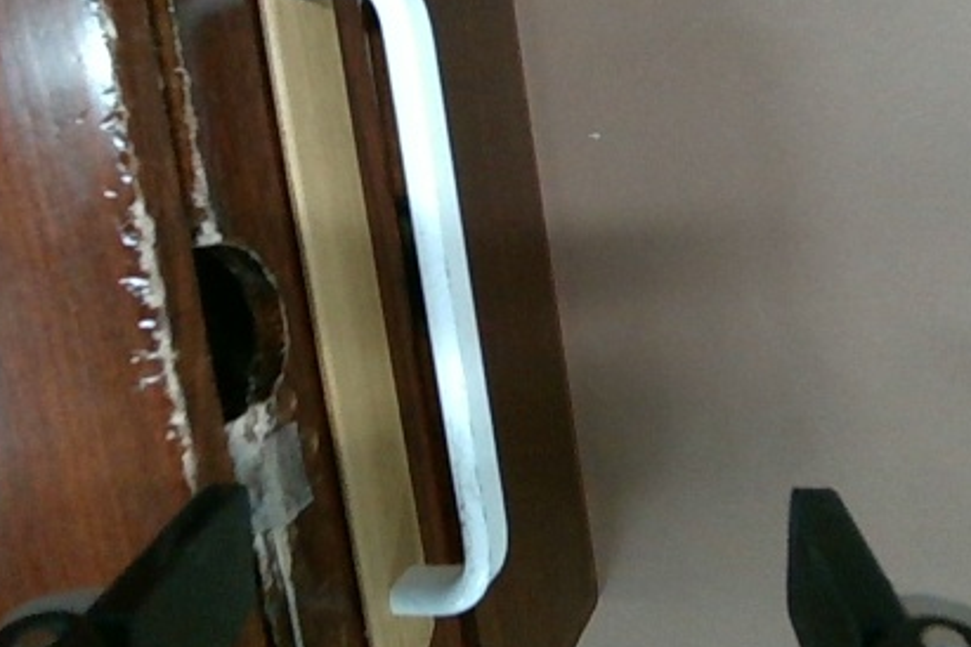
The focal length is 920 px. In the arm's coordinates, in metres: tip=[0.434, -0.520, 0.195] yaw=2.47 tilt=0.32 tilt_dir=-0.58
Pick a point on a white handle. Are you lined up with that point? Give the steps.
White handle: pixel (431, 591)
Going straight down, the gripper lands at: (717, 287)
Error right in the picture ≈ -0.047 m
Error up in the picture ≈ -0.047 m
Picture right, in the arm's axes = (cos(yaw), sin(yaw)) = (cos(2.47), sin(2.47)) = (-0.783, 0.622)
Picture up, in the arm's axes = (-sin(yaw), cos(yaw)) = (-0.622, -0.783)
Move = error right × picture right + error up × picture up = -0.047 × (-0.783, 0.622) + (-0.047) × (-0.622, -0.783) = (0.066, 0.008) m
Goal = tip + move = (0.434, -0.520) + (0.066, 0.008) = (0.500, -0.512) m
Distance to move = √(0.066² + 0.008²) = 0.066 m
Lined up (within 0.02 m)? 0.066 ≥ 0.02, so no
